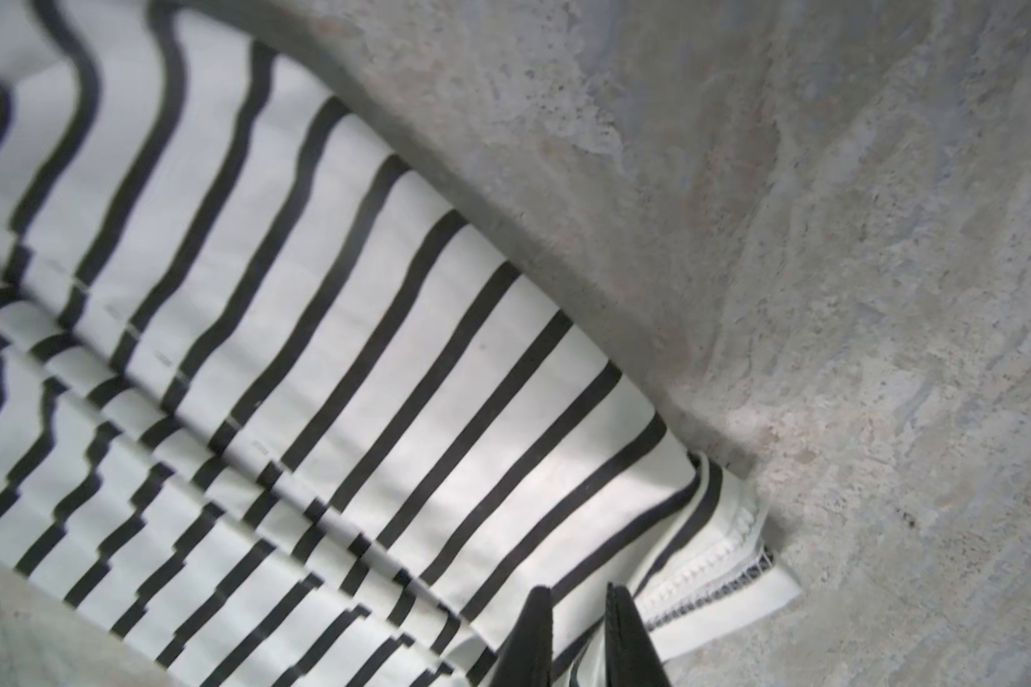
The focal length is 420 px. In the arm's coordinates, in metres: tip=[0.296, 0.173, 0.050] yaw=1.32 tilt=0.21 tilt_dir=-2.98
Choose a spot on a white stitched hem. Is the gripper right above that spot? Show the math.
White stitched hem: at (720, 570)
Going straight down, the gripper lands at: (580, 513)
Error right in the picture ≈ 0.042 m
Error up in the picture ≈ -0.015 m
Picture right, in the arm's axes = (cos(yaw), sin(yaw)) = (cos(1.32), sin(1.32)) = (0.248, 0.969)
Picture up, in the arm's axes = (-sin(yaw), cos(yaw)) = (-0.969, 0.248)
Move = error right · picture right + error up · picture up = 0.042 · (0.248, 0.969) + (-0.015) · (-0.969, 0.248) = (0.025, 0.037) m
Goal = tip + move = (0.296, 0.173) + (0.025, 0.037) = (0.321, 0.210) m
Length of the move = √(0.025² + 0.037²) = 0.045 m
Lined up (within 0.02 m)? 0.045 ≥ 0.02, so no
